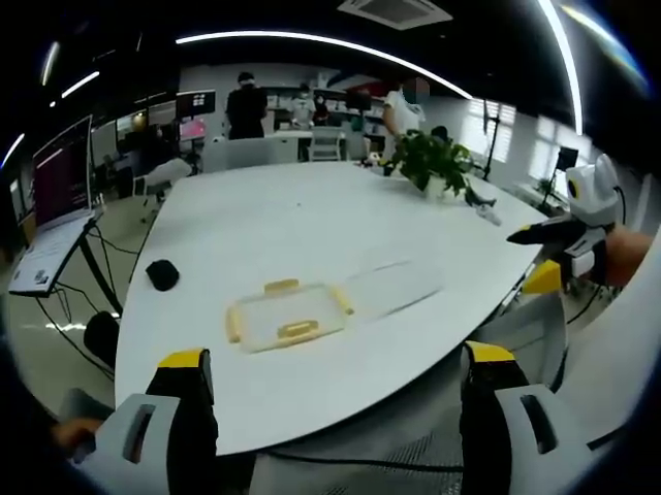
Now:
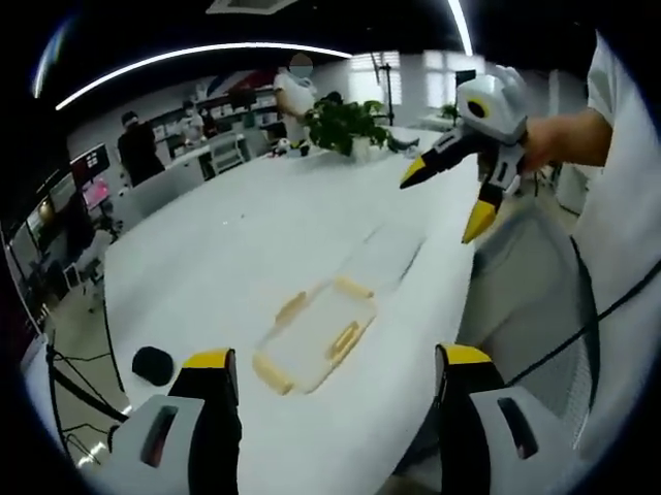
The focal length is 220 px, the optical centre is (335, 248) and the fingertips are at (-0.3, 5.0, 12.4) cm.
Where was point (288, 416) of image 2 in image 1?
[222, 358]
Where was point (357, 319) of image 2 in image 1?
[321, 322]
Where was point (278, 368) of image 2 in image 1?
[240, 323]
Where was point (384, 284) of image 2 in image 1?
[369, 310]
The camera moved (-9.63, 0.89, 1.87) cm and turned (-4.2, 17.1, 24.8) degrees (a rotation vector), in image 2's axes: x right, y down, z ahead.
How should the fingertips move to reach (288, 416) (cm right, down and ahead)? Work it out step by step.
In image 1: (222, 358)
Lens distortion: large, but it mostly cancels out here
With the camera's turn undone = (222, 358) rotated by (4.2, -17.1, -24.8) degrees = (199, 414)
Parallax in x = 199 - 288 = -89 px
Pixels from centre = 199 - 335 = -136 px
Depth = (focal length × move right - pixels from centre × move ahead) / parallax = (220 × (-9.63) - (-136) × 1.87) / (-89) = (-2118.6 - (-254.32)) / (-89) = -1864.28 / (-89) = 20.9 cm
Right of the camera ≈ -5.9 cm
Down from the camera ≈ 20.9 cm
Offset = (right, down, depth) - fingertips = (-5.9, 20.9, 20.9) - (-0.3, 5.0, 12.4) = (-5.6, 15.9, 8.5) cm
Would closing now pinch that exact spot? no
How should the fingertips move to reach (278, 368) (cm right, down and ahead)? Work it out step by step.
In image 1: (240, 323)
Lens distortion: large, but it mostly cancels out here
With the camera's turn undone = (240, 323) rotated by (4.2, -17.1, -24.8) degrees = (201, 369)
Parallax in x = 201 - 278 = -77 px
Pixels from centre = 201 - 335 = -134 px
Depth = (focal length × move right - pixels from centre × move ahead) / parallax = (220 × (-9.63) - (-134) × 1.87) / (-77) = (-2118.6 - (-250.58)) / (-77) = -1868.02 / (-77) = 24.3 cm
Right of the camera ≈ -7.4 cm
Down from the camera ≈ 15.3 cm
Offset = (right, down, depth) - fingertips = (-7.4, 15.3, 24.3) - (-0.3, 5.0, 12.4) = (-7.1, 10.3, 11.9) cm
Would closing now pinch that exact spot? no
